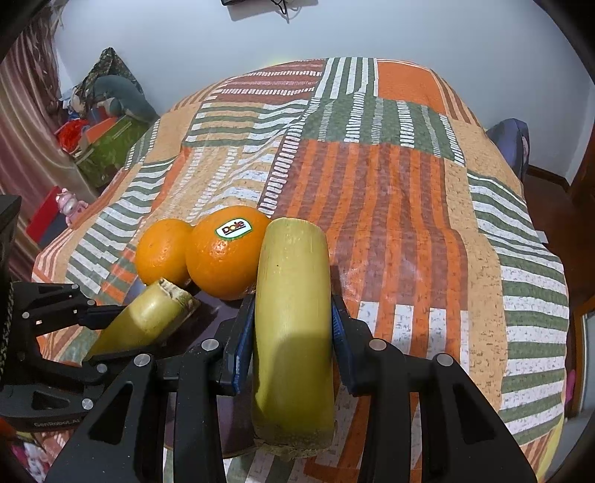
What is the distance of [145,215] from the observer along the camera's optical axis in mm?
281

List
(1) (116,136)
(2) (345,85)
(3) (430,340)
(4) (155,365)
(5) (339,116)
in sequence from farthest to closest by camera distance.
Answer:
(1) (116,136), (2) (345,85), (5) (339,116), (3) (430,340), (4) (155,365)

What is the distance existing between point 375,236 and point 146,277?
7.18 inches

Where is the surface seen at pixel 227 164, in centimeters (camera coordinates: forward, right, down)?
(29.1, -8.6, -11.2)

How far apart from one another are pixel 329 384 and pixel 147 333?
12.1cm

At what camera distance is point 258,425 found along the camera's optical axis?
73 millimetres

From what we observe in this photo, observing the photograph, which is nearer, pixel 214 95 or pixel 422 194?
pixel 422 194

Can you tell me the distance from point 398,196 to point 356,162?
0.061 meters

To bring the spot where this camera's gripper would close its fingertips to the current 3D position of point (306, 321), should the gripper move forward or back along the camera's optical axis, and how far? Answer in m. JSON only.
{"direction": "back", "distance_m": 0.039}

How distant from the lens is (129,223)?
292 millimetres

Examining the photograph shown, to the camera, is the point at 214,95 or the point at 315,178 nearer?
the point at 315,178

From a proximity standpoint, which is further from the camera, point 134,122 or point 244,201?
point 134,122

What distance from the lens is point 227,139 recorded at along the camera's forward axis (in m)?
0.310

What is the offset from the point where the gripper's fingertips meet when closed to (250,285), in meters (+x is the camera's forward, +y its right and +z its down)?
(0.010, -0.026, -0.013)

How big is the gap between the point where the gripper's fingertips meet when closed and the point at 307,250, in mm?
40

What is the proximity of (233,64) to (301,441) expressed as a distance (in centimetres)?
133.1

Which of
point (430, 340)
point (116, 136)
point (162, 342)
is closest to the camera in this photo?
point (430, 340)

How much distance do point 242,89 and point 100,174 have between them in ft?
4.430

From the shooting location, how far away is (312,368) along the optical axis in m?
0.082

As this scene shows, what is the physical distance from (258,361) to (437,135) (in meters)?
0.302

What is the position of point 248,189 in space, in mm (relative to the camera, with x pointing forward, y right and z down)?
(229, -44, -59)

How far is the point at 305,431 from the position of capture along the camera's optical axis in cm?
6.8

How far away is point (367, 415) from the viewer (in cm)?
9.9

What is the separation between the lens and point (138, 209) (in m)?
0.305

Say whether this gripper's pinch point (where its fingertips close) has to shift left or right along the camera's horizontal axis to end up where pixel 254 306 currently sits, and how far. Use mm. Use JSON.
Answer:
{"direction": "left", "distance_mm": 19}

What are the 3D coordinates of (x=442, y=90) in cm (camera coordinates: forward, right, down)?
(27.4, 27.4, -28.4)

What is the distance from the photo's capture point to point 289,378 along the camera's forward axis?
0.079m
